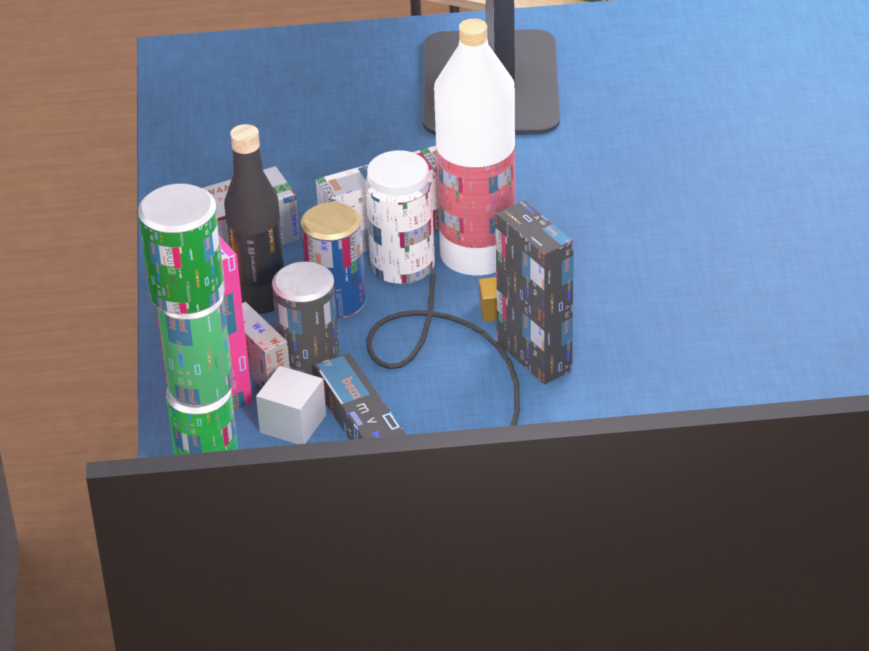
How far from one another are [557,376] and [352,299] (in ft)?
0.82

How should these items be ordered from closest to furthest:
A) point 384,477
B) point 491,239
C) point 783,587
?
point 384,477 → point 783,587 → point 491,239

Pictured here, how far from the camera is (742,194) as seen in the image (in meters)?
2.85

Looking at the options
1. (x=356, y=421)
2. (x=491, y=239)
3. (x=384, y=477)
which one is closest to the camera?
(x=384, y=477)

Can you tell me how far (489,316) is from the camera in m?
2.68

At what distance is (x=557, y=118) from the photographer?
2.96m

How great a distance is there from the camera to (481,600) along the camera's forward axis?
2.20 meters

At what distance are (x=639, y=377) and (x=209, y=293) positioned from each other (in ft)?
1.75

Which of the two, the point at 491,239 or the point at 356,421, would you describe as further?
the point at 491,239

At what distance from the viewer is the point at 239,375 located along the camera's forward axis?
100.76 inches

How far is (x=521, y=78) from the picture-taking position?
3026 mm

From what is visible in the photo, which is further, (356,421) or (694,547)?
(356,421)

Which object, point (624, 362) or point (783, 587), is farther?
point (624, 362)

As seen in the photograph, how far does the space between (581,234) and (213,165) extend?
46.6 cm

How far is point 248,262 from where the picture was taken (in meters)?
2.66

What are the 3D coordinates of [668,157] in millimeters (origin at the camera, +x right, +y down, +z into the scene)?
(283, -204, 2909)

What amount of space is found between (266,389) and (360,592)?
0.41m

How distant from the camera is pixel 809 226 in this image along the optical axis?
2.80 meters

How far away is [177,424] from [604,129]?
30.85 inches

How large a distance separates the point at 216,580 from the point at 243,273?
596 mm

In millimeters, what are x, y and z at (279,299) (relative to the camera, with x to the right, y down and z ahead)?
(-164, -27, 2550)

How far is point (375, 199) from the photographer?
8.746 ft

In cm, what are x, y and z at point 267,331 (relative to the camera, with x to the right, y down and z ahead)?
(-18.0, 0.7, 258.4)
